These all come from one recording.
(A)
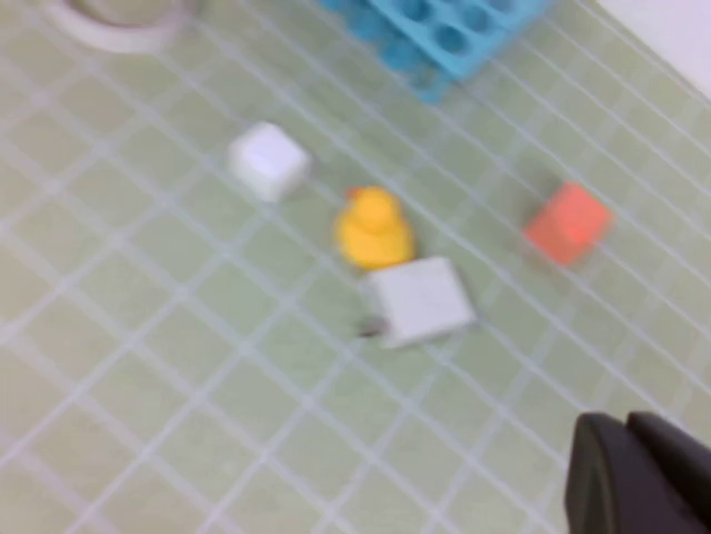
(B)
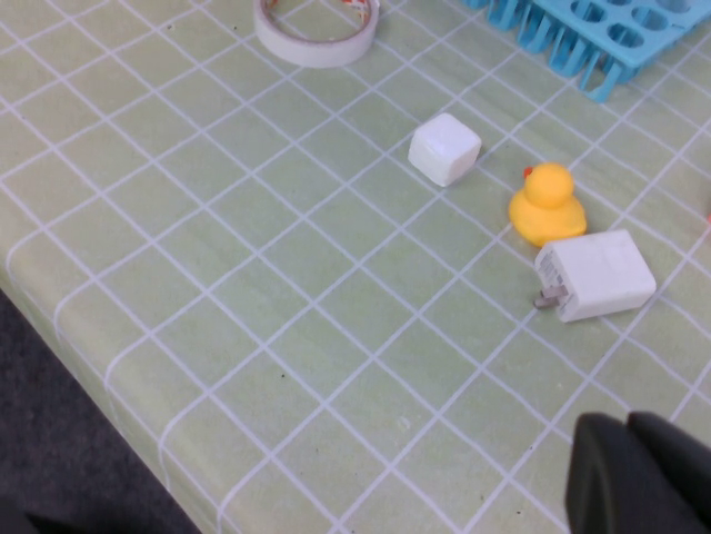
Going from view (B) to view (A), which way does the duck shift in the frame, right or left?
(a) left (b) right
a

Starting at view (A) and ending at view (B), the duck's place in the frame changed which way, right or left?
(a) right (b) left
a

